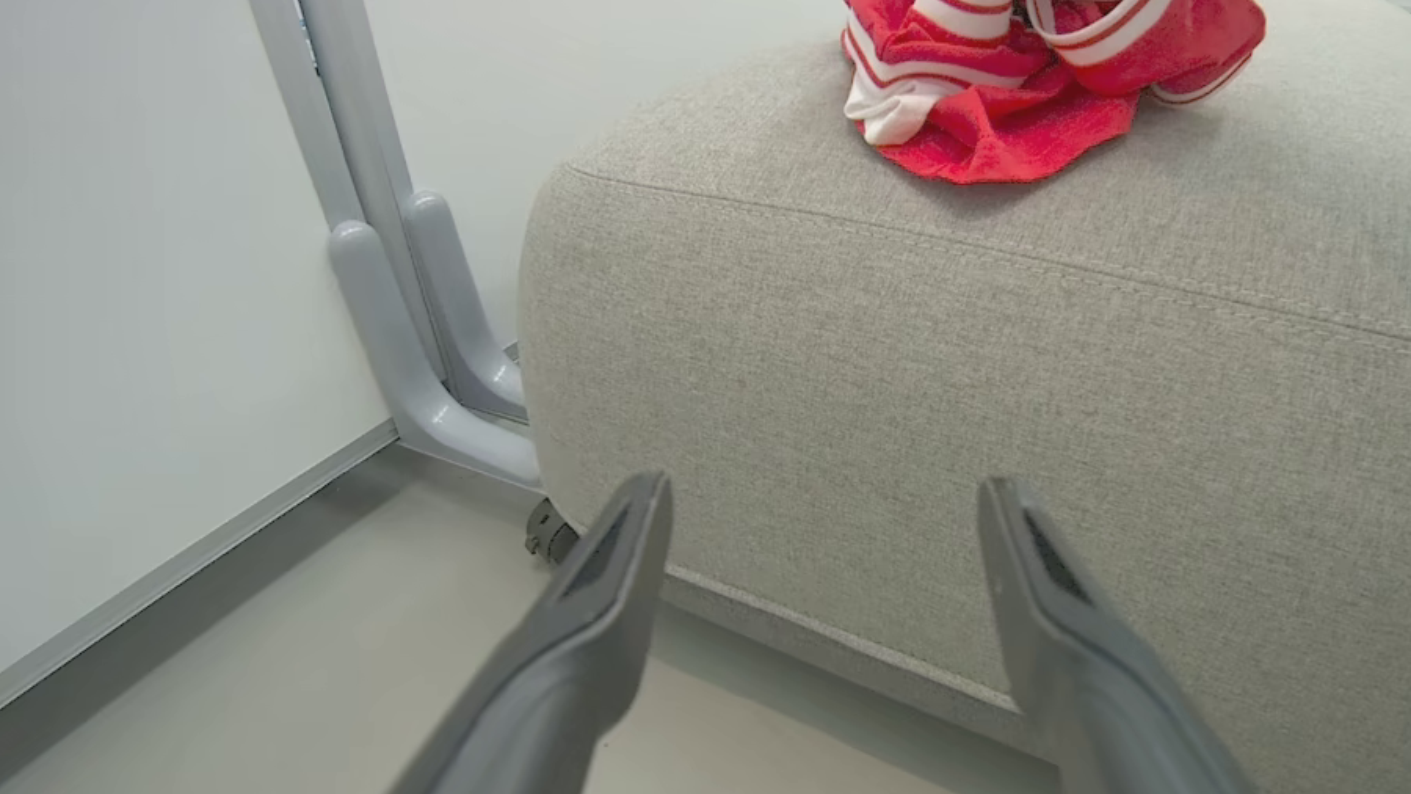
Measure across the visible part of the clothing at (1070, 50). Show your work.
Physical size ≈ 17.2 cm
Endpoints: (844, 50), (1253, 50)
Size in pixels = 1253 - 844 = 409 px
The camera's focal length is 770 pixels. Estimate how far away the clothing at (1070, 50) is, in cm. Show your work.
Distance from the camera = focal length * physical size / size in pixels = 770 * 17.2 / 409 = 32.4 cm
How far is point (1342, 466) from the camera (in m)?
0.26
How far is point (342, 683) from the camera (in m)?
0.51
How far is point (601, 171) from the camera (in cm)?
37.6
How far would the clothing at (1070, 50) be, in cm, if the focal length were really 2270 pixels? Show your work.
Distance from the camera = focal length * physical size / size in pixels = 2270 * 17.2 / 409 = 95.5 cm
